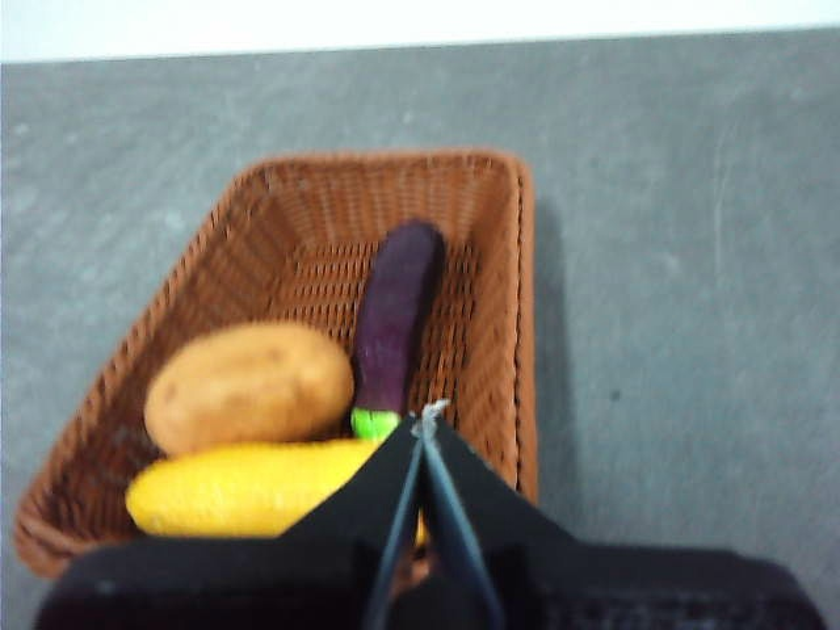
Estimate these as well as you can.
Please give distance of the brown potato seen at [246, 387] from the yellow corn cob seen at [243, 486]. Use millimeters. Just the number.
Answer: 41
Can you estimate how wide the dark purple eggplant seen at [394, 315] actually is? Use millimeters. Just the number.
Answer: 37
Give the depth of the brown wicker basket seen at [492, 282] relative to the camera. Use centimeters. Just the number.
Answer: 32.7
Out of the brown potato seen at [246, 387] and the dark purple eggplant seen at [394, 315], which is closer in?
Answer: brown potato
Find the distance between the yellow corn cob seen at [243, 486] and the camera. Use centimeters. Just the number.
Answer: 23.7
